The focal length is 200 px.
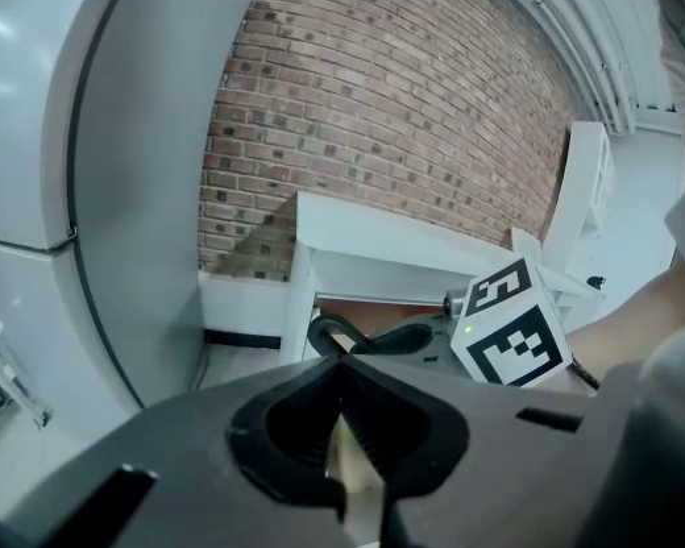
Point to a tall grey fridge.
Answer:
(42,187)

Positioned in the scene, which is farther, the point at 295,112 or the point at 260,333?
the point at 260,333

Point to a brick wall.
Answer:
[399, 95]

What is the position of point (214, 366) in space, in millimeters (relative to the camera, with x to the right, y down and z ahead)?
(-569, 426, 760)

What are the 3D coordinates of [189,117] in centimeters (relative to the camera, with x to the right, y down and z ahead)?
(-38.2, -38.6, 33.3)

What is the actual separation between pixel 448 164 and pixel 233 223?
970 mm

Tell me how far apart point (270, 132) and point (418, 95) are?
0.616m

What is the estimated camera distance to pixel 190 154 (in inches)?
16.17

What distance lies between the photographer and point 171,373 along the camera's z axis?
1.503ft

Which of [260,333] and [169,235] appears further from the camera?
[260,333]

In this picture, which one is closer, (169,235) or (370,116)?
(169,235)

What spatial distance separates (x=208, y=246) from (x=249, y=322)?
0.375 metres

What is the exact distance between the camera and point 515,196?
0.979 meters

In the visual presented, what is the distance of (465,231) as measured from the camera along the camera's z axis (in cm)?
98.7

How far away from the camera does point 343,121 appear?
0.615 meters

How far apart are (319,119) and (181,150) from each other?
1.545 feet

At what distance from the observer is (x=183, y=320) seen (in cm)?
56.3

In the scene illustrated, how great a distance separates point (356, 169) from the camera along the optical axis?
2.332 feet

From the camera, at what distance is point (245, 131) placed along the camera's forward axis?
0.550 metres
